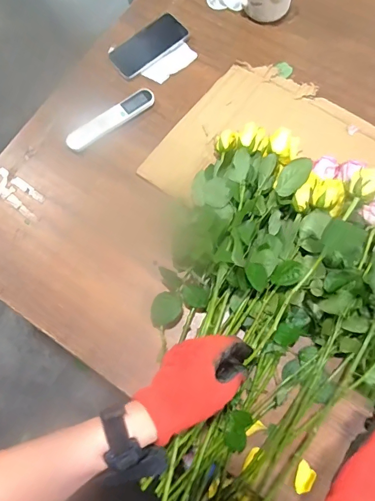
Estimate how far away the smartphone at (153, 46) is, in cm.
75.8
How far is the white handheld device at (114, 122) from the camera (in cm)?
69.7
